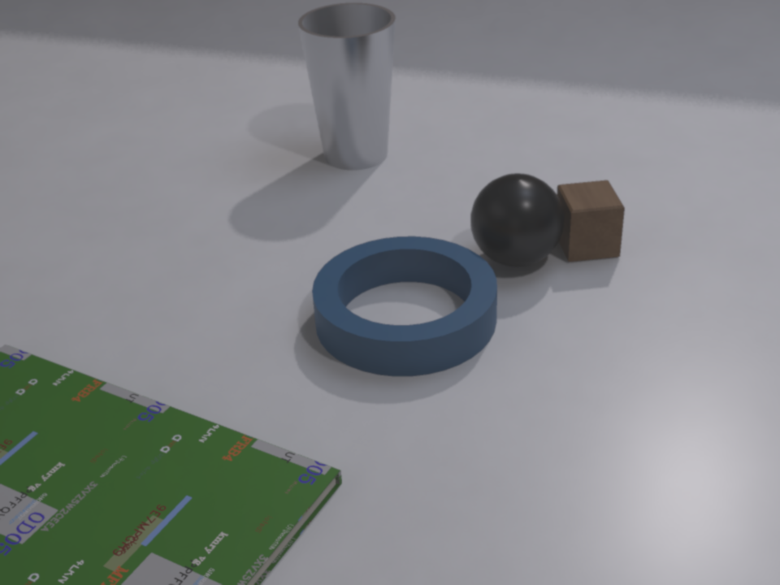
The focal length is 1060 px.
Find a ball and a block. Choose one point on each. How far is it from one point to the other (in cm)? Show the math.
Ball: pixel (517, 219), depth ≈ 61.4 cm
Block: pixel (591, 221), depth ≈ 63.7 cm
Difference in the image plane ≈ 4.7 cm
Depth difference = 63.7 − 61.4 = 2.3 cm
Distance = √(difference in the image plane² + depth difference²) = √(4.7² + 2.3²) = 5.2 cm
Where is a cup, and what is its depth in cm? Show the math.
Position in the image: (350, 80)
Edges: (310, 86), (391, 86)
Span in the image = 391 − 310 = 81 px
Real span ≈ 5.6 cm
Depth = focal length × real span / span in the image = 1060 × 5.6 / 81 = 73.3 cm
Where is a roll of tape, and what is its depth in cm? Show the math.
Position in the image: (405, 341)
Edges: (314, 306), (496, 306)
Span in the image = 496 − 314 = 182 px
Real span ≈ 10.1 cm
Depth = focal length × real span / span in the image = 1060 × 10.1 / 182 = 58.8 cm
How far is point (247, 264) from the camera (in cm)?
66.7
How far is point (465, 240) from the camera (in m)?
0.679
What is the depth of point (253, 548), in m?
0.462
